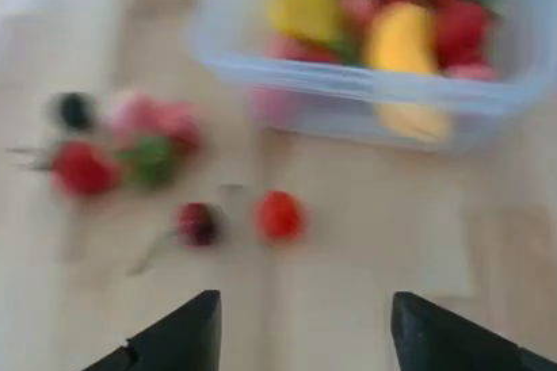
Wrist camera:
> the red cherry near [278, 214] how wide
2.3 centimetres
